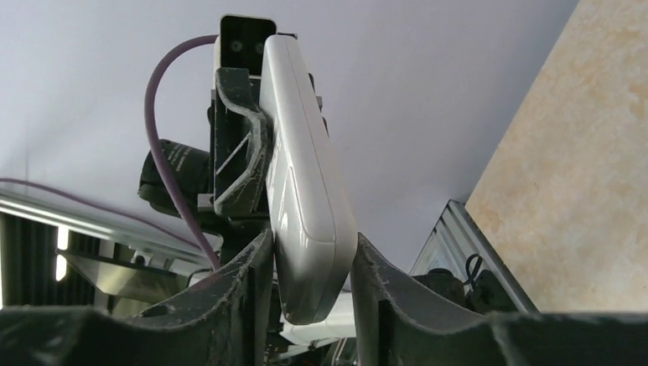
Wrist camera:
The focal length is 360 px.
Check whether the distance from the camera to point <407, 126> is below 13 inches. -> No
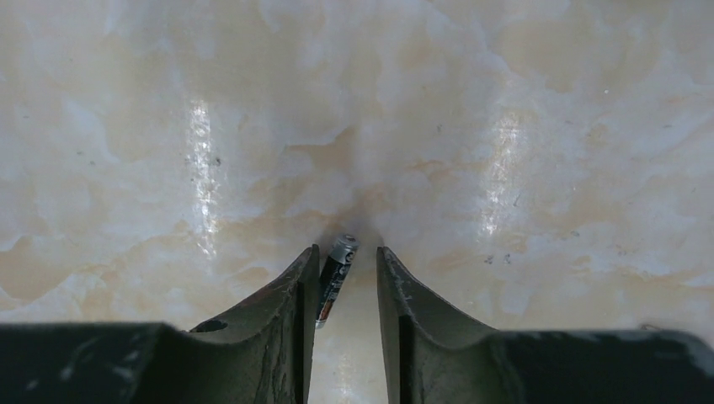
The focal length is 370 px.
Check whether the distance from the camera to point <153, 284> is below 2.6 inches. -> No
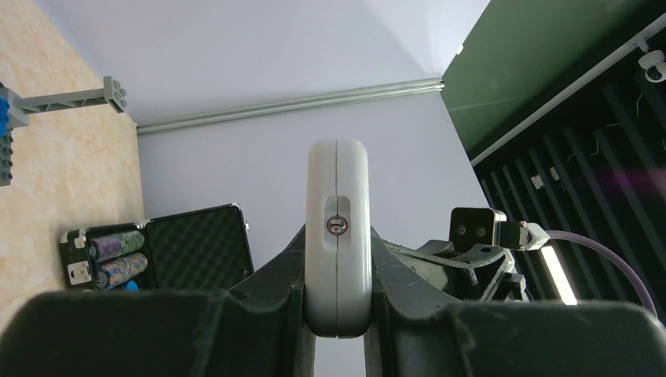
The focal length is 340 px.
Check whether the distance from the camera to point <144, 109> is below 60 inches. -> Yes
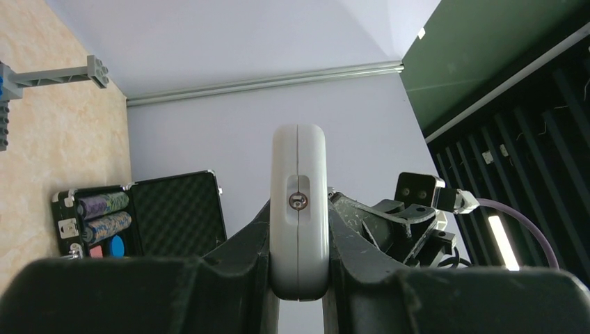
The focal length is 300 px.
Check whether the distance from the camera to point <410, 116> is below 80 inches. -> Yes
